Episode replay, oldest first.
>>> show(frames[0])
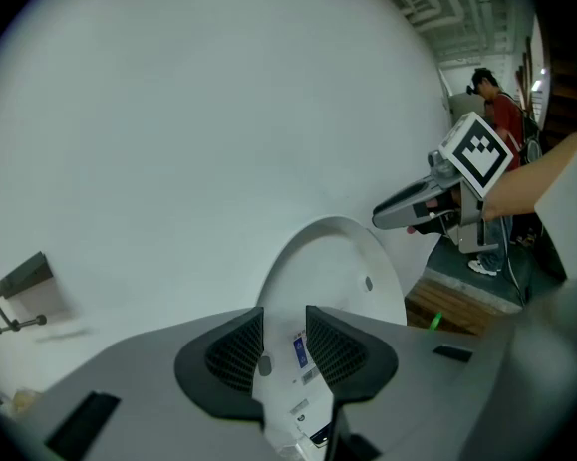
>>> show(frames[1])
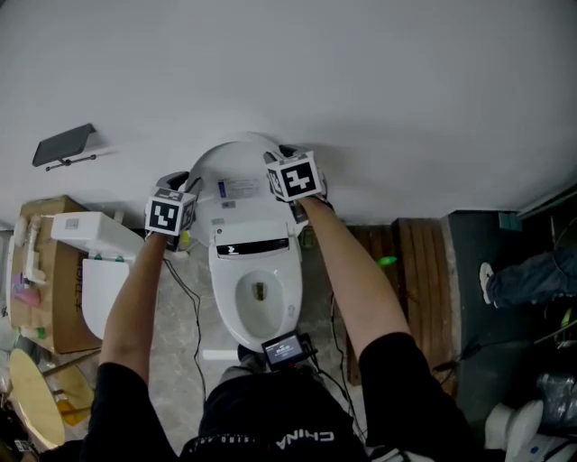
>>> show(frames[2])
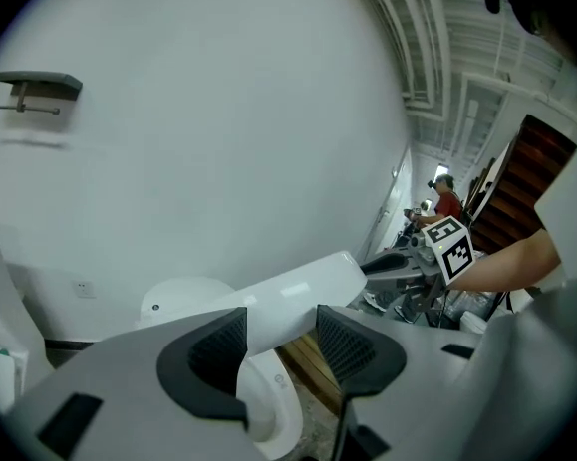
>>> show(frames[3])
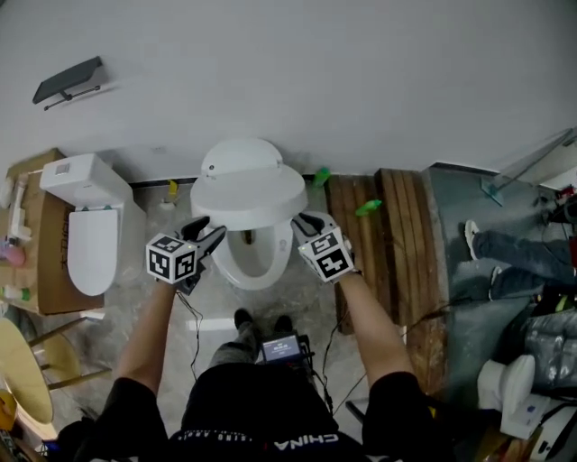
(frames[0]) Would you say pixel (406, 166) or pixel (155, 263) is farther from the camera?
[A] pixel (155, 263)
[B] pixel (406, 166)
[B]
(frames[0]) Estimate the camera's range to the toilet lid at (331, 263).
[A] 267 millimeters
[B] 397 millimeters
[A]
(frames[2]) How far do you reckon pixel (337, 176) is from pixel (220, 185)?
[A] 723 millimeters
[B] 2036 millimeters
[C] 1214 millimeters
[A]
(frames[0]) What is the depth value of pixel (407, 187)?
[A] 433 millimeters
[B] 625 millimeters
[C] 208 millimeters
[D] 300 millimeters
[C]
